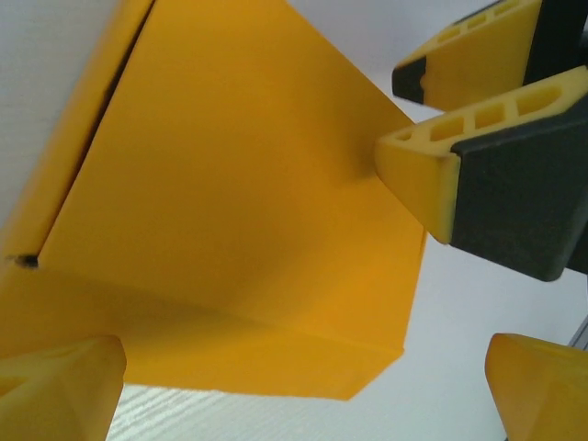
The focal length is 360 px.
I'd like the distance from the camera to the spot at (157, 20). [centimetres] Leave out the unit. 9.8
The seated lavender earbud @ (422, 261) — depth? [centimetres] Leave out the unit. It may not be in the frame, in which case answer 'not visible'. not visible
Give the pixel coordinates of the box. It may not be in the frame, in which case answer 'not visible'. (229, 202)
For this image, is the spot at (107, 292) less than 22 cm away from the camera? Yes
